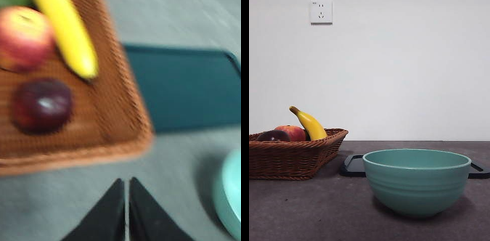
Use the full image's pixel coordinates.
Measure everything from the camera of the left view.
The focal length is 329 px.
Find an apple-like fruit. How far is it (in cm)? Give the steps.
Location: (19, 38)
Edge pixels: (17, 6), (25, 70)
Span in pixels = sqrt((25 - 17)^2 + (70 - 6)^2) = 64 px
Actual span: about 7.1 cm
Distance from the camera = focal length * actual span / span in pixels = 329 * 7.1 / 64 = 36.5 cm
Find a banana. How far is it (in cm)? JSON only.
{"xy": [55, 6], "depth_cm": 41.0}
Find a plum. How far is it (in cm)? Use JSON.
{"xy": [42, 105], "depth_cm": 32.1}
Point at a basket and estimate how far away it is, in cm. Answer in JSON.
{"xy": [114, 129], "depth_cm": 39.0}
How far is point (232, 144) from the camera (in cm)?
49.4
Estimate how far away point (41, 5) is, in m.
0.411
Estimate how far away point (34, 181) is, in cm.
34.6
